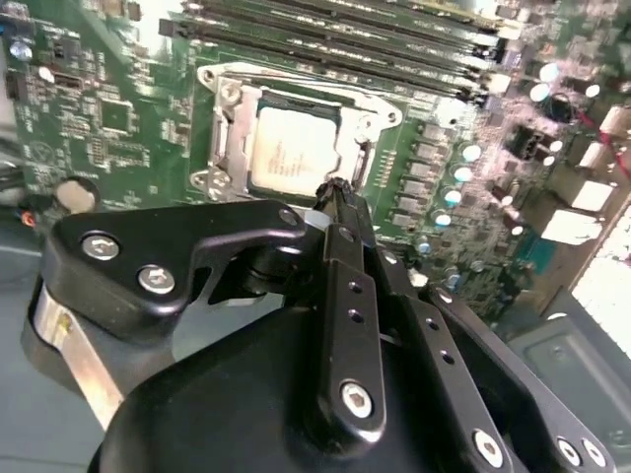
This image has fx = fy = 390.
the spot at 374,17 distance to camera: 7 inches.
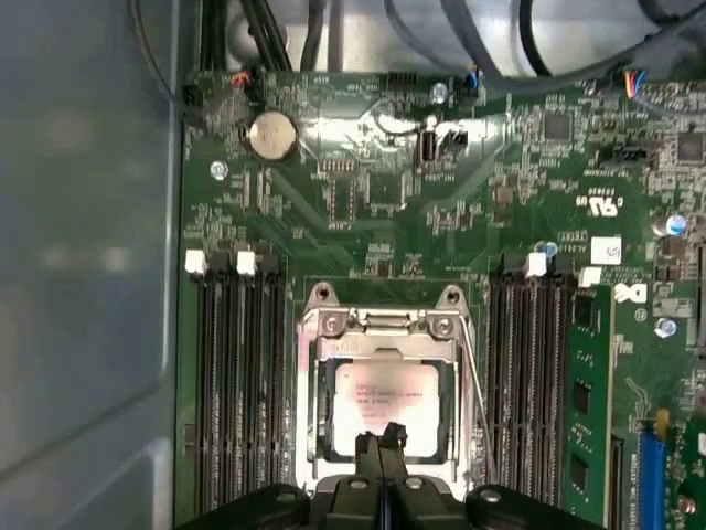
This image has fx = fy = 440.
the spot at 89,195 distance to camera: 5 inches.
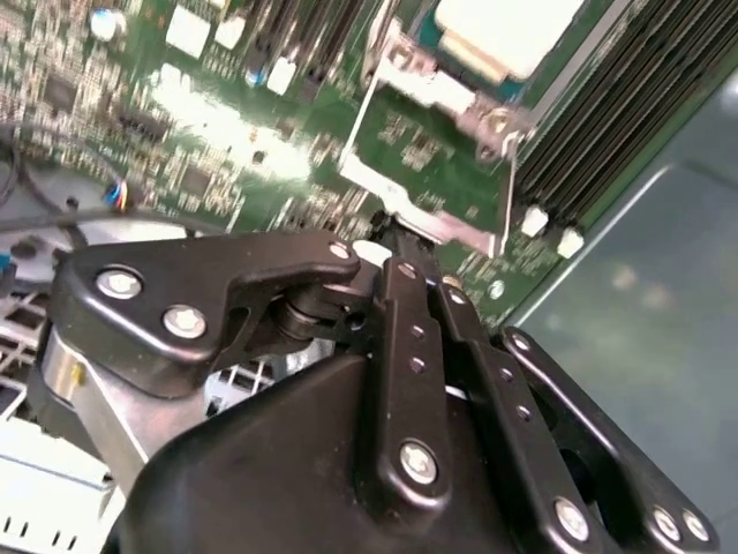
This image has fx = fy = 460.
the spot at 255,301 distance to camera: 4 inches.
